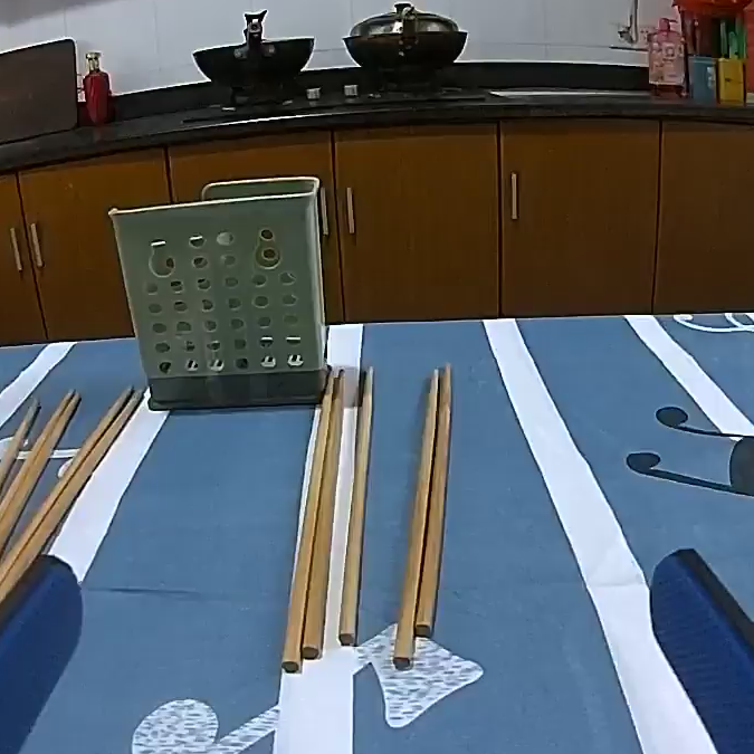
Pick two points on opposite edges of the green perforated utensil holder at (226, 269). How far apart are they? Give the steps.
Physical size ~ 12.9 cm
Opposite edges: (128, 298), (321, 289)
Size in the image = sqrt((321 - 128)**2 + (298 - 289)**2) = 193 px
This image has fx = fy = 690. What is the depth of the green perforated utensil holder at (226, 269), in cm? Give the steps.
Depth = focal length * physical size / size in the image = 690 * 12.9 / 193 = 46.1 cm
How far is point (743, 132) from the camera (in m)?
1.496
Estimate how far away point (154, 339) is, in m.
0.448
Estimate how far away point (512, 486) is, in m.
0.361
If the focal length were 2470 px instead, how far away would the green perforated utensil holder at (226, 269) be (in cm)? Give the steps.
Depth = focal length * physical size / size in the image = 2470 * 12.9 / 193 = 165.1 cm
